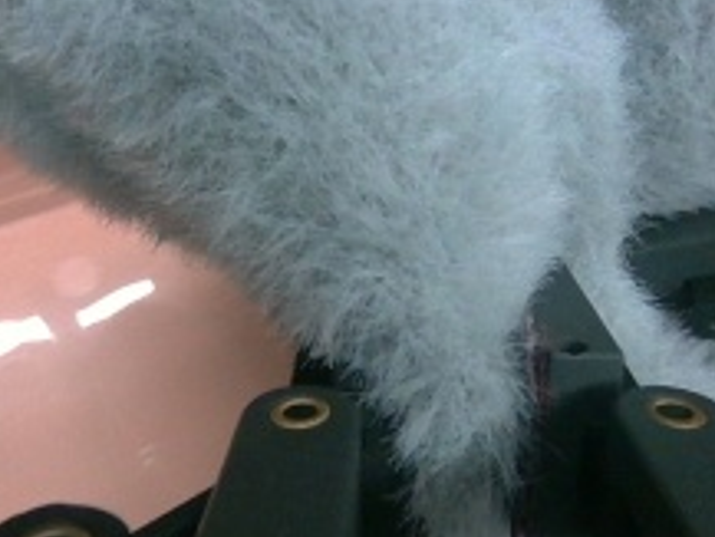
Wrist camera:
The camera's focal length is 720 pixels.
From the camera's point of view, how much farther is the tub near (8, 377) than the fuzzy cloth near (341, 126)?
18.3 cm
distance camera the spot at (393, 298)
7.7 cm
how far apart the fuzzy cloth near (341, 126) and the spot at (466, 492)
4.1 cm
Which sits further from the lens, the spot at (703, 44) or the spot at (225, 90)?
The spot at (703, 44)
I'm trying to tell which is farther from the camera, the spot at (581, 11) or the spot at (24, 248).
The spot at (24, 248)
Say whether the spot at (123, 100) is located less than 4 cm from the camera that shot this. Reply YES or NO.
NO
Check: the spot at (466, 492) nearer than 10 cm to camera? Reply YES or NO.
YES
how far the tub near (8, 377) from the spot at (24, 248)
5.0 cm
